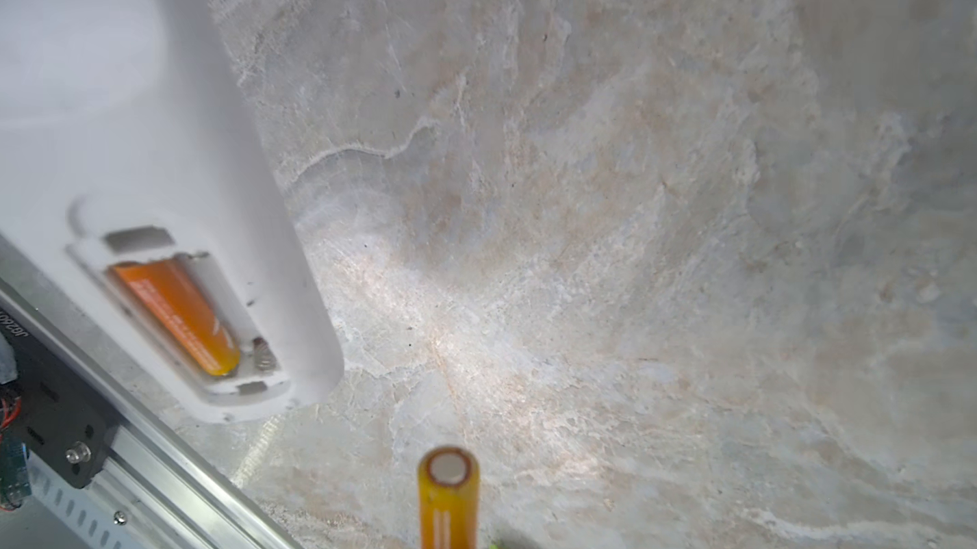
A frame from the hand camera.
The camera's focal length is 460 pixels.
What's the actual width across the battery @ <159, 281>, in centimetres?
1.1 cm
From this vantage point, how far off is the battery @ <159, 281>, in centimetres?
9.8 cm
